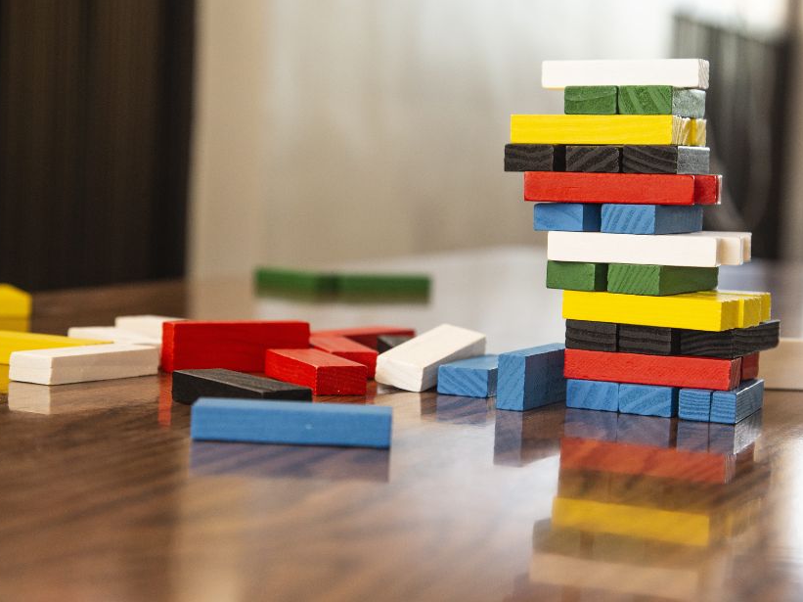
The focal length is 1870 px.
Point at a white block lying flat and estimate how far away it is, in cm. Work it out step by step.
Position in the image: (649, 249)
Endpoints: (550, 246), (744, 253)
Apparent size = √((744 - 550)² + (253 - 246)²) = 194 px
Real size ≈ 8.2 cm
Distance from the camera = focal length · real size / apparent size = 1870 · 8.2 / 194 = 79.0 cm
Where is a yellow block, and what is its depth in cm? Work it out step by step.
Position in the image: (599, 129)
Endpoints: (511, 129), (687, 129)
Apparent size = 687 - 511 = 176 px
Real size ≈ 7.5 cm
Distance from the camera = focal length · real size / apparent size = 1870 · 7.5 / 176 = 79.7 cm
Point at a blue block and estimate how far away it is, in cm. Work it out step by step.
Position in the image: (290, 423)
Endpoints: (190, 419), (390, 427)
Apparent size = √((390 - 190)² + (427 - 419)²) = 200 px
Real size ≈ 7.3 cm
Distance from the camera = focal length · real size / apparent size = 1870 · 7.3 / 200 = 68.3 cm
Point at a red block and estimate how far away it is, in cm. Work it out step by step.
Position in the image: (621, 188)
Endpoints: (524, 186), (719, 188)
Apparent size = √((719 - 524)² + (188 - 186)²) = 195 px
Real size ≈ 8.2 cm
Distance from the camera = focal length · real size / apparent size = 1870 · 8.2 / 195 = 78.6 cm
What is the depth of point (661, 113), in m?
0.784
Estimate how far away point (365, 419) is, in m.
0.682
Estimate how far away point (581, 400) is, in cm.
80.1
